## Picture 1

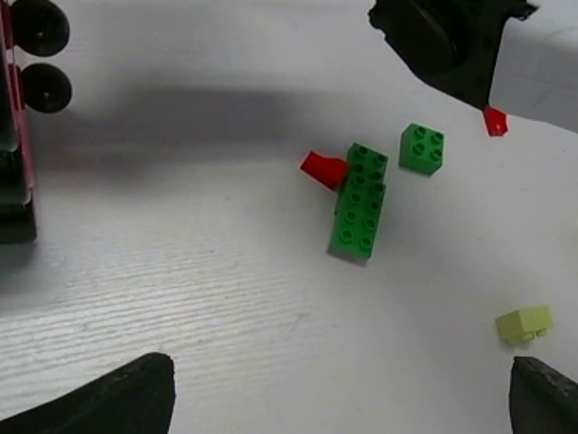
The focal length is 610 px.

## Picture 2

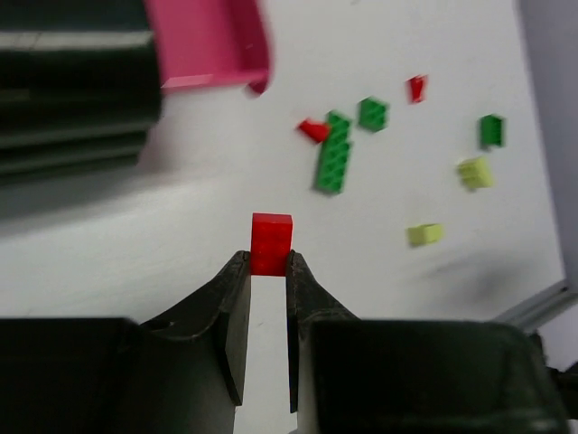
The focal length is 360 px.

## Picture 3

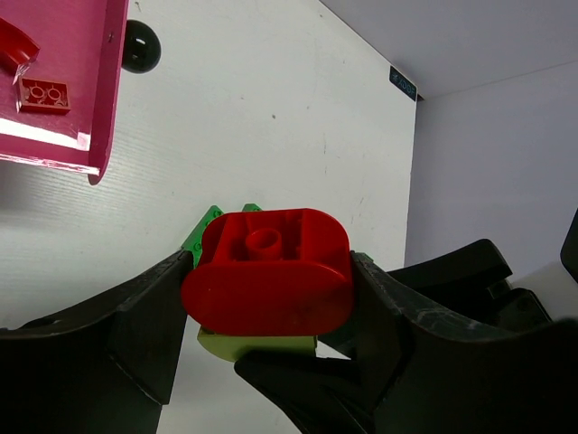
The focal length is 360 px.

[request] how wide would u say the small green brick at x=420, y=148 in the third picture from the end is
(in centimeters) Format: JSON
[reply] {"answer_cm": 3.7}
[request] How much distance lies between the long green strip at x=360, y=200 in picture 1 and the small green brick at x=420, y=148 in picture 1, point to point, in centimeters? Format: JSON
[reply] {"answer_cm": 8.0}
